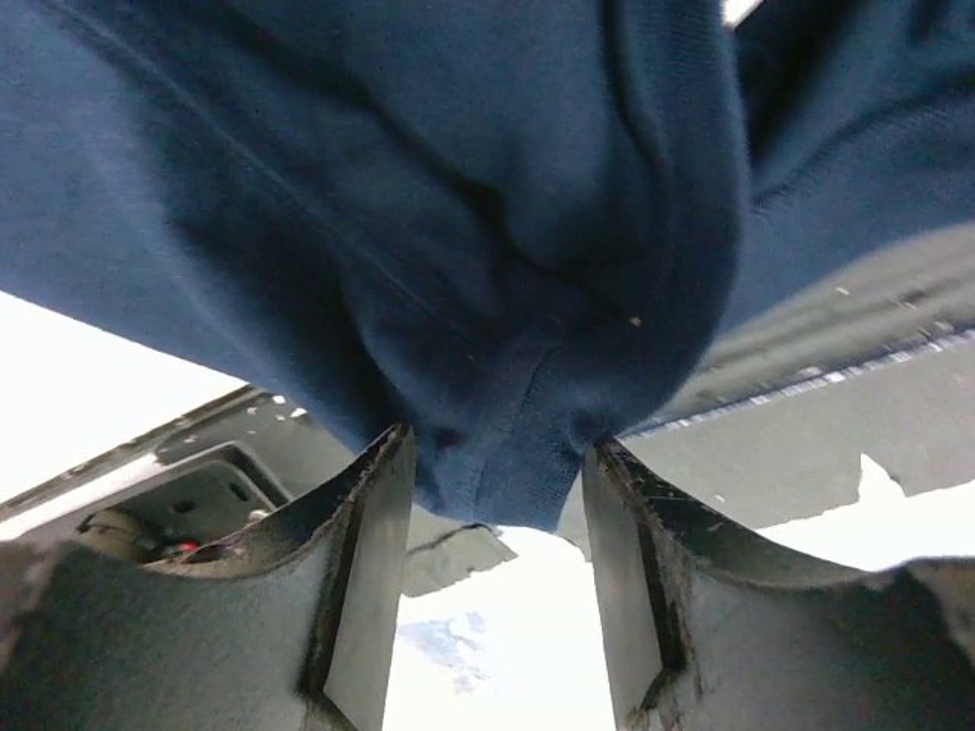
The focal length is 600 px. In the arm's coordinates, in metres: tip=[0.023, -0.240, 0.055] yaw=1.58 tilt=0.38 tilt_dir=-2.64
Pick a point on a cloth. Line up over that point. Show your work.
Cloth: pixel (465, 220)
Where the gripper would land: (499, 443)
Gap right in the image ≈ -0.012 m
Gap up in the image ≈ 0.050 m
Image right, in the arm's axes = (cos(yaw), sin(yaw)) = (cos(1.58), sin(1.58)) = (-0.009, 1.000)
Image up, in the arm's axes = (-sin(yaw), cos(yaw)) = (-1.000, -0.009)
Move = gap right * image right + gap up * image up = -0.012 * (-0.009, 1.000) + 0.050 * (-1.000, -0.009) = (-0.050, -0.012) m
Goal = tip + move = (0.023, -0.240) + (-0.050, -0.012) = (-0.027, -0.252) m
Distance to move = sqrt((-0.050)^2 + (-0.012)^2) = 0.051 m
Lined up already (within 0.02 m)? 0.051 >= 0.02, so no
